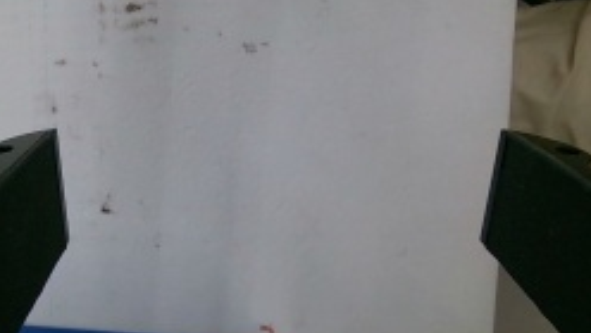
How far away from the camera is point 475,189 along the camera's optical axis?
0.34 meters

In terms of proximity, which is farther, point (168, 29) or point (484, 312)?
point (484, 312)

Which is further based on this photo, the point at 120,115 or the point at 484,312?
the point at 484,312

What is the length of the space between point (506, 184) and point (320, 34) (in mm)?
240

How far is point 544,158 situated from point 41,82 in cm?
31.8

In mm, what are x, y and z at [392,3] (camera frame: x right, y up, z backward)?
(59, 102, -328)

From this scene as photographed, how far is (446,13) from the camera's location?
1.082 feet

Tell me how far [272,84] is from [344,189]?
0.267 feet

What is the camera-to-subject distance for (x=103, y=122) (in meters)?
0.33

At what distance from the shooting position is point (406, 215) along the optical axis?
13.55 inches

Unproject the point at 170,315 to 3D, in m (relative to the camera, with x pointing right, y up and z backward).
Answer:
(-0.085, -0.101, -0.347)

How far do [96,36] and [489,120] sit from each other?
0.842 ft

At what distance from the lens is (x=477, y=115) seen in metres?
0.34

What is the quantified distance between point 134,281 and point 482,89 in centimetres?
25.8

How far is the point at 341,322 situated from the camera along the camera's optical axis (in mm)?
351

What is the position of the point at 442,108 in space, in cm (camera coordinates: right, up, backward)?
(9.0, 3.7, -33.7)

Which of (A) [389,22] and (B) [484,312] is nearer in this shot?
(A) [389,22]

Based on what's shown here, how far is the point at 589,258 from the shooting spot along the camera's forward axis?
0.280 feet

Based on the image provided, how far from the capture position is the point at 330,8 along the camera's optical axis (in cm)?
32.7

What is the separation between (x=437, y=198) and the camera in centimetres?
34.4

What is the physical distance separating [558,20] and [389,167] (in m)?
0.26
